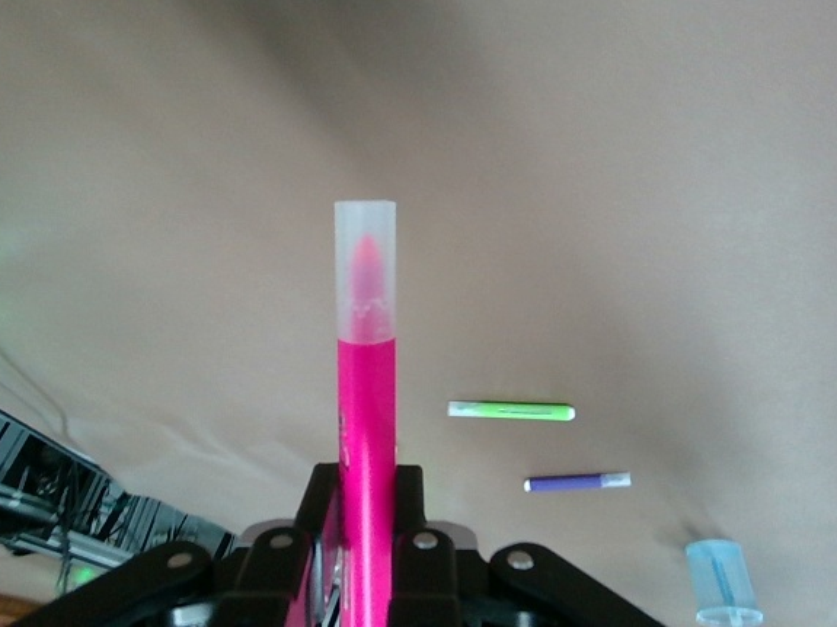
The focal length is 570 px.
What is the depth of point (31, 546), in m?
1.303
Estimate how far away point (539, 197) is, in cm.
39.2
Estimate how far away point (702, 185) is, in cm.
37.1
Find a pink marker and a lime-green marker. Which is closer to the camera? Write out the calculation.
Pink marker: at (366, 242), depth ≈ 13.6 cm
Lime-green marker: at (476, 409), depth ≈ 59.6 cm
Comparison: 13.6 < 59.6
Answer: pink marker
